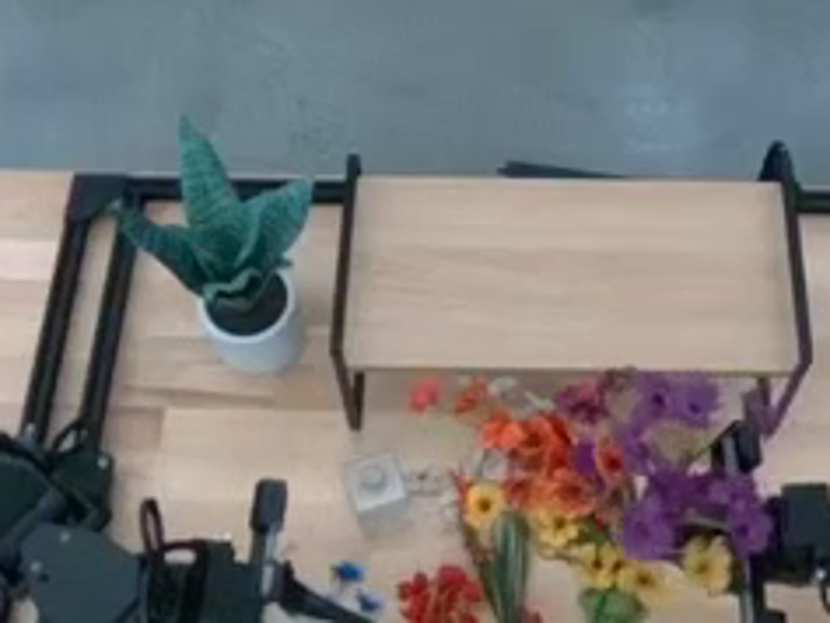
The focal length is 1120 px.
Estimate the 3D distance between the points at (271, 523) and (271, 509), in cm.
1.0
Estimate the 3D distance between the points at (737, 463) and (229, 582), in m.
0.388
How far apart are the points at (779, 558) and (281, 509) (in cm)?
35.4
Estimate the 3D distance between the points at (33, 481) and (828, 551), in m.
0.536
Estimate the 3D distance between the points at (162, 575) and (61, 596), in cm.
9.3
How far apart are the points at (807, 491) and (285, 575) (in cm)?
36.2
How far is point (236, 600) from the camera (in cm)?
69.8
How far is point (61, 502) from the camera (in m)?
0.747
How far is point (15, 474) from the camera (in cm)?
74.1
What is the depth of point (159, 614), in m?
0.735
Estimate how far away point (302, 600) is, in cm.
76.4
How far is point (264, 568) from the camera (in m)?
0.777
